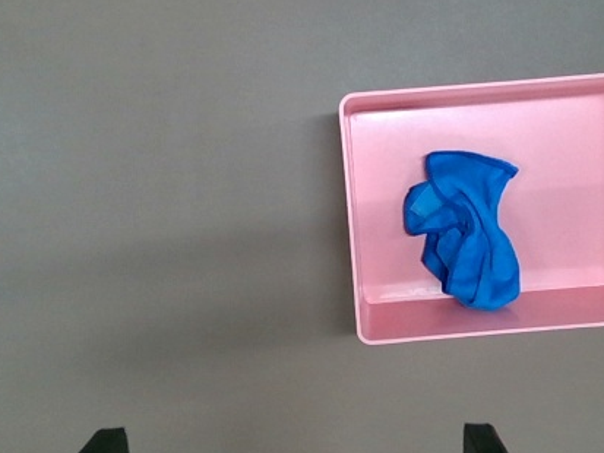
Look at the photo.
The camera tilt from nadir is 10 deg.
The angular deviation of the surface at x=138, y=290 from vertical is 90 deg.
